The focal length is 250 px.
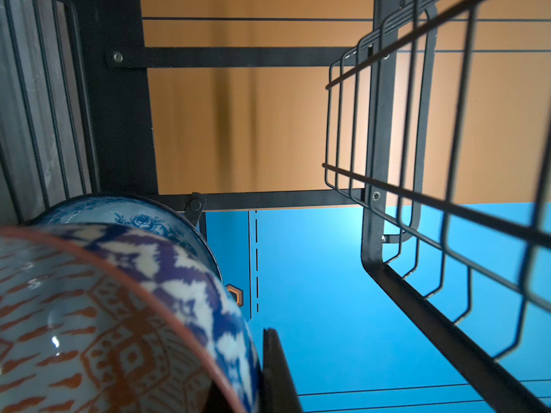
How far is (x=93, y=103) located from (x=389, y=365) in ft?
1.833

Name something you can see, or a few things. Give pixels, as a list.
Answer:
- orange-white diamond bowl (62, 331)

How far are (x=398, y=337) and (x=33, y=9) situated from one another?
1.918 feet

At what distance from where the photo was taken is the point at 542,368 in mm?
510

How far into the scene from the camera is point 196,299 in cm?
6.3

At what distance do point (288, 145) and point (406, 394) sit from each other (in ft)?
1.567

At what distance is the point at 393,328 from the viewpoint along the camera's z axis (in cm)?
45.6

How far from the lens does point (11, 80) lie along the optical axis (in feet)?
0.444

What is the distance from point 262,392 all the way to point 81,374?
81mm

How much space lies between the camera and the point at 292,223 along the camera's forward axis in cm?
39.4

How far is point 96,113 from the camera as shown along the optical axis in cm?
17.6

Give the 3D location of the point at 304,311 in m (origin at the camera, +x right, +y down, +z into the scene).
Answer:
(0.046, 0.162, 0.430)

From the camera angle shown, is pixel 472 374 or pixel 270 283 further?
pixel 270 283

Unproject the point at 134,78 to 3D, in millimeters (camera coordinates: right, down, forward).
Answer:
(-103, -88, 174)

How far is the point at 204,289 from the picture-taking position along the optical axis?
0.068 metres

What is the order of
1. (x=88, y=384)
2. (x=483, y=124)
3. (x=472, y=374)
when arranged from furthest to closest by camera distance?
(x=483, y=124) > (x=472, y=374) > (x=88, y=384)

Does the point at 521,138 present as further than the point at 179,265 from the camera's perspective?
Yes

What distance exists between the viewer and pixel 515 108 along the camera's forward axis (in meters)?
0.388
